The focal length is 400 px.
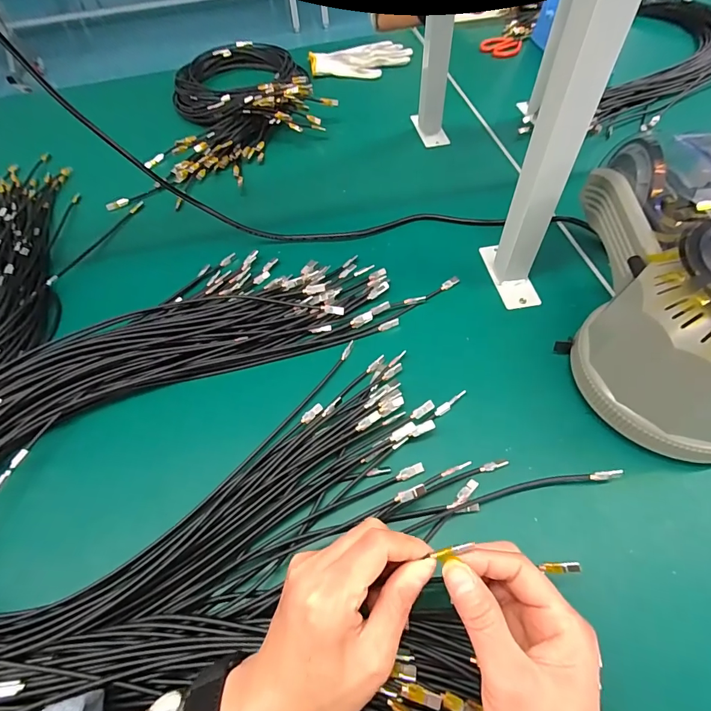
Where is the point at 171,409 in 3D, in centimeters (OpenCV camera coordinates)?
(-18.8, 5.6, 41.4)

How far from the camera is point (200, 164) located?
2.073ft

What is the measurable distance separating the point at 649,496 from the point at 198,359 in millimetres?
423

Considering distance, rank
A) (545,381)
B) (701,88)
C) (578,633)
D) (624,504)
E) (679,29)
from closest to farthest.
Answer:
(578,633)
(624,504)
(545,381)
(701,88)
(679,29)

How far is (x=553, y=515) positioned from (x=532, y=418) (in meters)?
0.083

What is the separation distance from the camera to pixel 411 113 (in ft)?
2.208

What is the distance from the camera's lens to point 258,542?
323 mm

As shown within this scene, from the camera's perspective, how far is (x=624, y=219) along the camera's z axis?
372 mm

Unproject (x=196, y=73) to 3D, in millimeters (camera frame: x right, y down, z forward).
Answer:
(-316, -562, 804)

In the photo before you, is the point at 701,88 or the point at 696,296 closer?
the point at 696,296

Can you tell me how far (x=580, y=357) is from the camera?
0.371 meters

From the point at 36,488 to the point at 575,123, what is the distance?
55.6 cm

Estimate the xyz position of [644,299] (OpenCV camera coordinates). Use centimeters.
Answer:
(21.6, -4.2, 30.1)

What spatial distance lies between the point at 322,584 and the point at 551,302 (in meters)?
0.375

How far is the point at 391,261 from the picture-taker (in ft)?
1.591

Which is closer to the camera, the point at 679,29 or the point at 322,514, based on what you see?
the point at 322,514

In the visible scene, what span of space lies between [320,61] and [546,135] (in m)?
0.675

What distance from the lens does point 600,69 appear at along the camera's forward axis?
11.22 inches

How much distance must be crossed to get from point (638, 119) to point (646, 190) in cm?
38.3

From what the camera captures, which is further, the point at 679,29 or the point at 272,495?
the point at 679,29

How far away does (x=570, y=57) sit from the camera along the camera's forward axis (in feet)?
0.927

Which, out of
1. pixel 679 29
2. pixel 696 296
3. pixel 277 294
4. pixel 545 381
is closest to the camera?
pixel 696 296

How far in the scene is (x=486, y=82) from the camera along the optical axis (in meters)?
0.724
